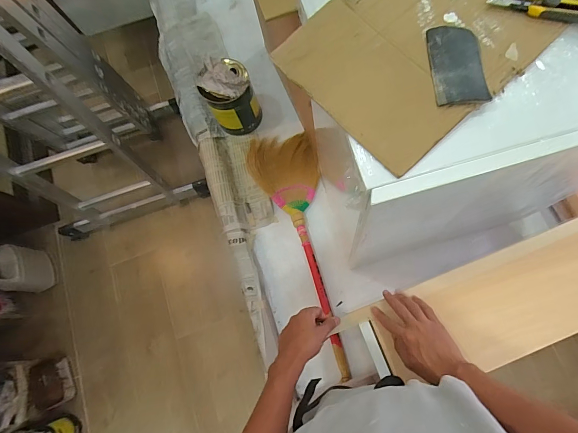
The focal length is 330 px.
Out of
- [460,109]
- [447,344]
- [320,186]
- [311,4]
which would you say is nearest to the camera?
[460,109]

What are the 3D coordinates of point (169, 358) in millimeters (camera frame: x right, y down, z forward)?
(-453, 551, 1353)

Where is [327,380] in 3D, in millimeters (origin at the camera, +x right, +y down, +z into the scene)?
(118, 480, 971)

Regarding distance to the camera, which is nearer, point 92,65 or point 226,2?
point 92,65

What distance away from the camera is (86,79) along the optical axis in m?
1.203

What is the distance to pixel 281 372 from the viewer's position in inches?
19.49

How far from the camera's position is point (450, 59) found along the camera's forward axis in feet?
1.347

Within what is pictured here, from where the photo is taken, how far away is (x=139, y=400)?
4.365 ft

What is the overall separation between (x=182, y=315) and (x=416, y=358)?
1079 millimetres

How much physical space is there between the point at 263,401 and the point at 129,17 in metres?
1.708

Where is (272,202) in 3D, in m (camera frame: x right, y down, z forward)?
(-0.050, -0.045, 1.121)

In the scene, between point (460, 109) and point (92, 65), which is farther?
point (92, 65)

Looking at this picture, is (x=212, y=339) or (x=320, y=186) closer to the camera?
(x=320, y=186)

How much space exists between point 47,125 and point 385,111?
147.2 cm

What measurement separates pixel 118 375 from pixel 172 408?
0.250 meters

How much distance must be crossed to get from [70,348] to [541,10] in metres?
1.736

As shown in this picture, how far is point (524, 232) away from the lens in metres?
0.973

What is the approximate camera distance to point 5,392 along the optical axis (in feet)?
4.243

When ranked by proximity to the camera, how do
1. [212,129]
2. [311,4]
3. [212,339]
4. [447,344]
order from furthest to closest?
[212,339] > [212,129] > [447,344] > [311,4]

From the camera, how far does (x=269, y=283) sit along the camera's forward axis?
1.065m

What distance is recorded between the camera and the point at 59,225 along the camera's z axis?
62.46 inches

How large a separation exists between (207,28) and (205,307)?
1.109 meters

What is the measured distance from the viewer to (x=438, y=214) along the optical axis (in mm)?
946
